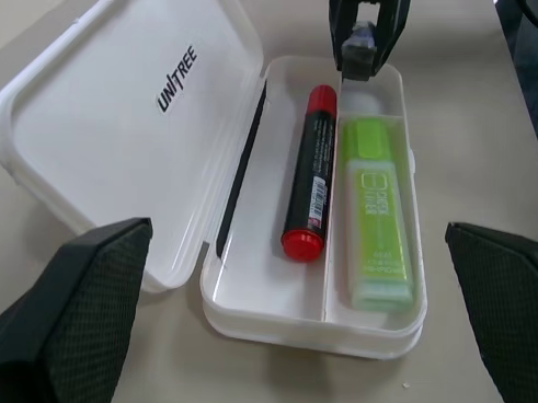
What's the depth to the red marker located at (309, 173) in mm? Answer: 206
Quick check: width of the red marker located at (309, 173) in mm? Answer: 18
Tell me the distance between the red marker located at (309, 173) and the green marker located at (376, 205). Answer in mm. Answer: 34
